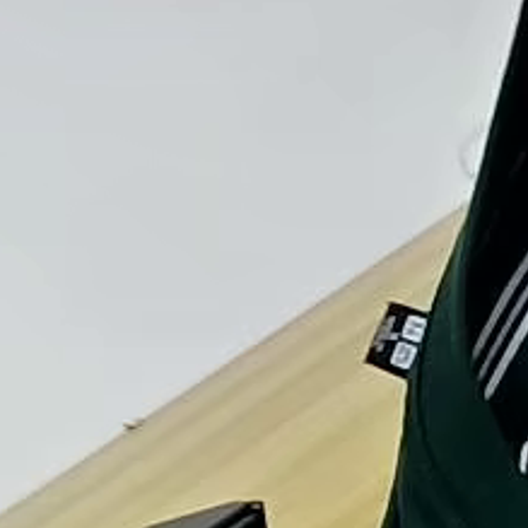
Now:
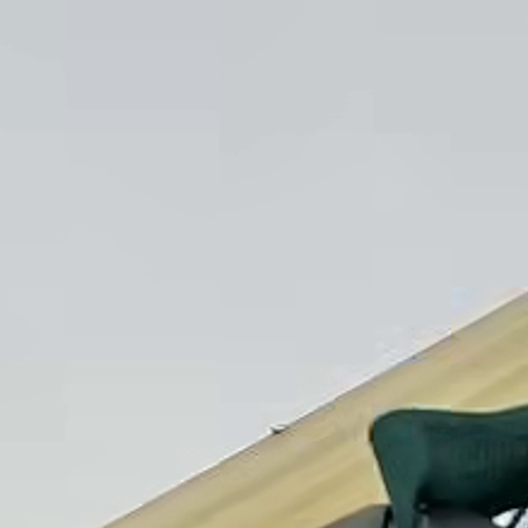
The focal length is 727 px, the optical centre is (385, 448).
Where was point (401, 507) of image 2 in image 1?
on the gripper
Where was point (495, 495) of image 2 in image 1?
on the gripper
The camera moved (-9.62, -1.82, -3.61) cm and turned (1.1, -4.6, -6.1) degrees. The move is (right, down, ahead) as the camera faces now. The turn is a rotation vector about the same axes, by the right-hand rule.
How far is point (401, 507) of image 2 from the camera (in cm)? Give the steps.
Match in image 1: it moves with the camera, so can't triangulate
Estimated depth: about 9.0 cm
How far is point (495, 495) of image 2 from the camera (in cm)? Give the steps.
Match in image 1: it moves with the camera, so can't triangulate
Estimated depth: about 9.8 cm
